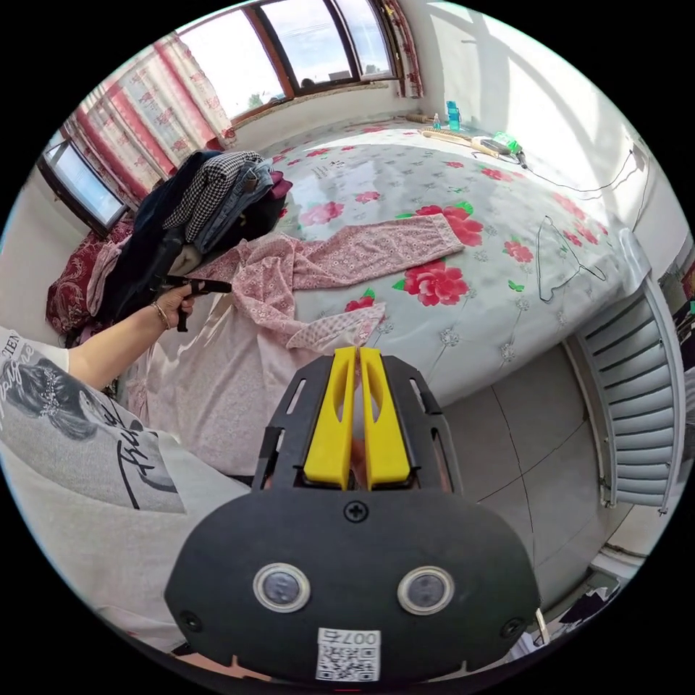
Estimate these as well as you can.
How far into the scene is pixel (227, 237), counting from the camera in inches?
around 19.5 inches
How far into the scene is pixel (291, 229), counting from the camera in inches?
around 20.0 inches
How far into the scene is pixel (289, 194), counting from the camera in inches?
around 23.9 inches
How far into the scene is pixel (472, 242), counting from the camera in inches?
around 14.6 inches
